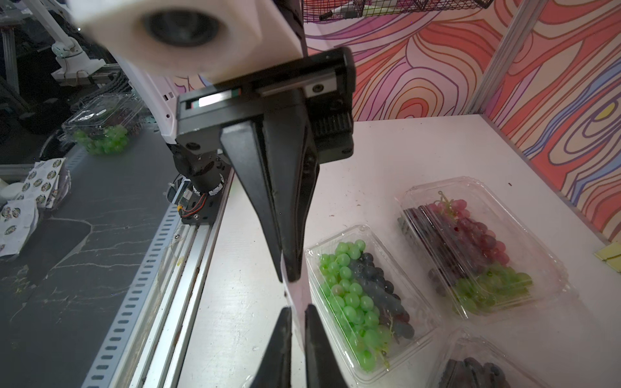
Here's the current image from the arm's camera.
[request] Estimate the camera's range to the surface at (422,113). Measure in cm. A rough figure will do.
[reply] 73 cm.
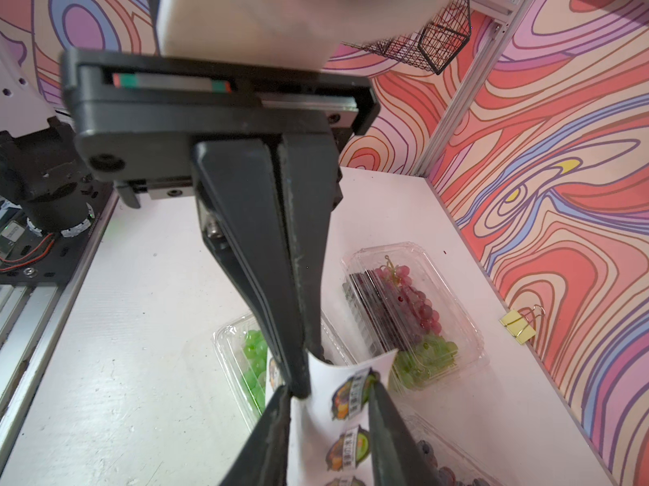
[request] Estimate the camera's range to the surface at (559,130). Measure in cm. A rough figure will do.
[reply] 50 cm.
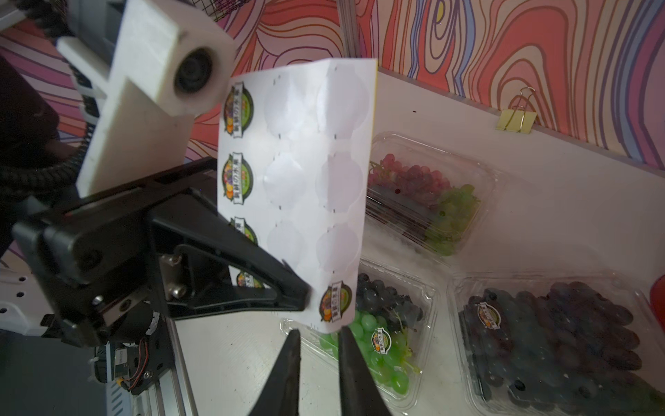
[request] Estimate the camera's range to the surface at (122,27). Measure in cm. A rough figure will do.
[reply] 8 cm.
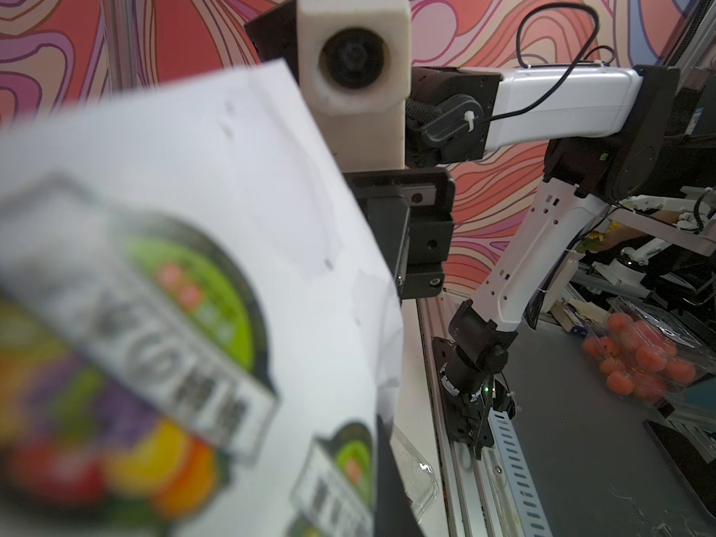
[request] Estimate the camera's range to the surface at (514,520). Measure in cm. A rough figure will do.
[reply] 36 cm.
